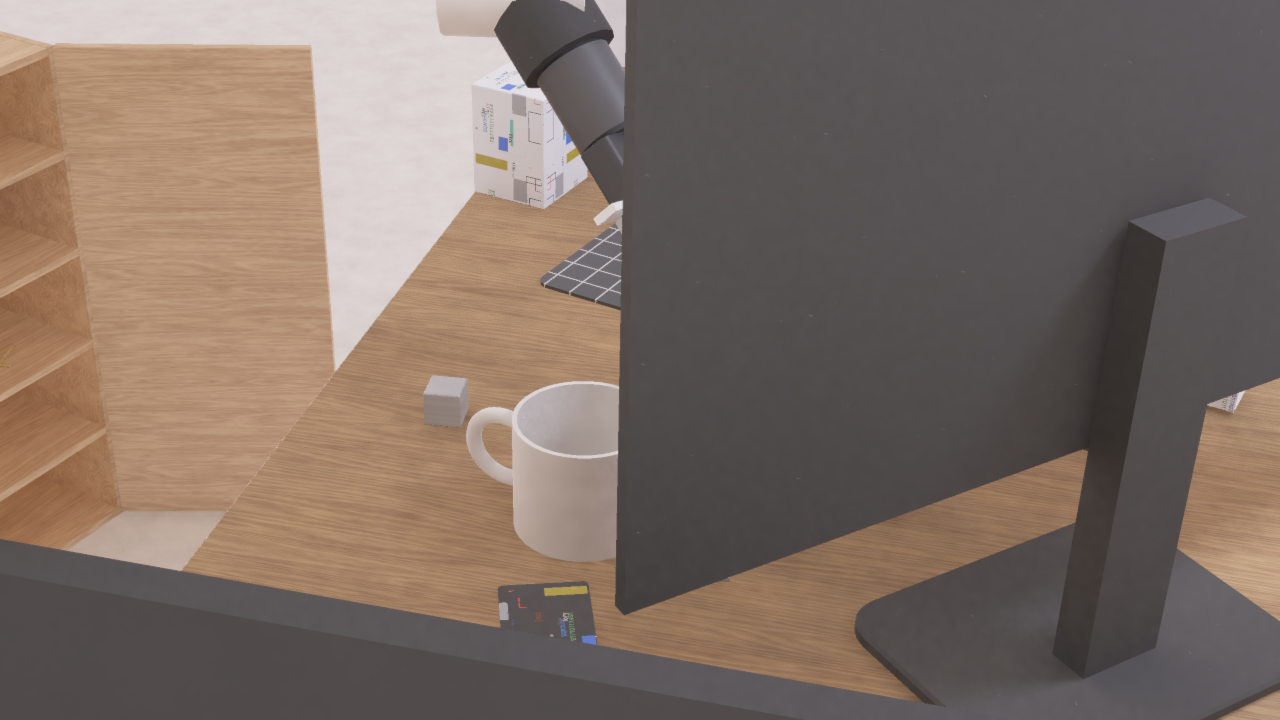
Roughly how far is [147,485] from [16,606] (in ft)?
6.068

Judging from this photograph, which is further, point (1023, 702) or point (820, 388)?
point (1023, 702)

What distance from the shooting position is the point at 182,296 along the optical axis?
7.714 ft

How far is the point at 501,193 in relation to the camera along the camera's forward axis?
1.527 meters

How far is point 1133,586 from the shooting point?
3.212 feet

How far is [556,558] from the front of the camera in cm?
109.6

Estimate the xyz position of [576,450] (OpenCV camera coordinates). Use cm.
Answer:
(-4.1, 5.8, 115.3)

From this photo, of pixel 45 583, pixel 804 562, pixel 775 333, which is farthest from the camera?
pixel 804 562

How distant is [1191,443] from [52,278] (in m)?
1.772

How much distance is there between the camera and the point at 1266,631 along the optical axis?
1034mm

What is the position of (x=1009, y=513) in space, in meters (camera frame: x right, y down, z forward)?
(0.235, 0.098, 1.147)

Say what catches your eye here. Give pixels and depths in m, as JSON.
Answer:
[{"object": "mug", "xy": [555, 484], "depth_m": 1.068}, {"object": "cube", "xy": [446, 401], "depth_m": 1.210}]

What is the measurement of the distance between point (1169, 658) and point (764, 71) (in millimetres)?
477

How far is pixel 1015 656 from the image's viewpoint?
1.010 metres

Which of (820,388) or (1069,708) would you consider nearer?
(820,388)

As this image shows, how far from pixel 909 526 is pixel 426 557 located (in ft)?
0.990

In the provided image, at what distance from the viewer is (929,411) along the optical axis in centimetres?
86.4

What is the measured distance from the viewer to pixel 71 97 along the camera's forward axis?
2206 mm
